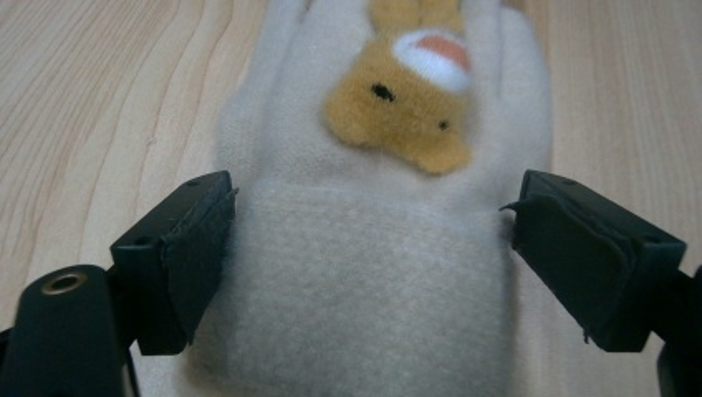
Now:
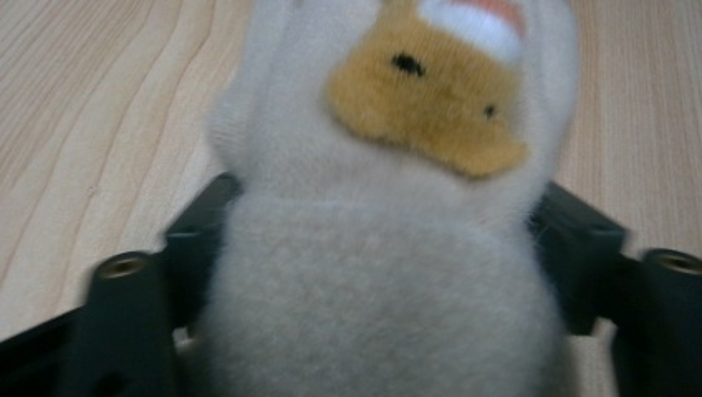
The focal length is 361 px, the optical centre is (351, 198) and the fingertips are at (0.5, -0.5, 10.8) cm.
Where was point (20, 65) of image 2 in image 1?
[78, 49]
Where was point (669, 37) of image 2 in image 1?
[609, 43]
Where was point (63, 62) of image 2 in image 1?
[113, 45]
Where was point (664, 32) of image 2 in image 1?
[605, 37]
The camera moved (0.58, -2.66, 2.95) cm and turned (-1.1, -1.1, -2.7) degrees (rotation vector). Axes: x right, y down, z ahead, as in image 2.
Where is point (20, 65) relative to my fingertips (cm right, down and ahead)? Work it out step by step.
In image 1: (78, 49)
Lens distortion: small
With the camera's turn undone = (78, 49) rotated by (1.1, 1.1, 2.7) degrees = (94, 30)
Shift in x = 94 - 20 = 74 px
Pixels from centre = 94 - 351 = -257 px
Depth = (focal length · move right - pixels from centre · move ahead) / shift = (361 · 0.58 - (-257) · 2.95) / 74 = (209.38 - (-758.15)) / 74 = 967.53 / 74 = 13.1 cm
Right of the camera = (x - centre x) · depth / focal length = (20 - 351) · 13.1 / 361 = -12.0 cm
Down from the camera = (y - centre y) · depth / focal length = (65 - 198) · 13.1 / 361 = -4.8 cm
From the fingertips = (right, down, depth) - fingertips = (-12.0, -4.8, 13.1) - (0.5, -0.5, 10.8) = (-12.5, -4.3, 2.3) cm
Between the fingers? no
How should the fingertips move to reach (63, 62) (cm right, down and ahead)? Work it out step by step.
In image 1: (113, 45)
Lens distortion: small
With the camera's turn undone = (113, 45) rotated by (1.1, 1.1, 2.7) degrees = (128, 28)
Shift in x = 128 - 63 = 65 px
Pixels from centre = 128 - 351 = -223 px
Depth = (focal length · move right - pixels from centre · move ahead) / shift = (361 · 0.58 - (-223) · 2.95) / 65 = (209.38 - (-657.85)) / 65 = 867.23 / 65 = 13.3 cm
Right of the camera = (x - centre x) · depth / focal length = (63 - 351) · 13.3 / 361 = -10.6 cm
Down from the camera = (y - centre y) · depth / focal length = (62 - 198) · 13.3 / 361 = -5.0 cm
From the fingertips = (right, down, depth) - fingertips = (-10.6, -5.0, 13.3) - (0.5, -0.5, 10.8) = (-11.1, -4.5, 2.5) cm
Between the fingers? no
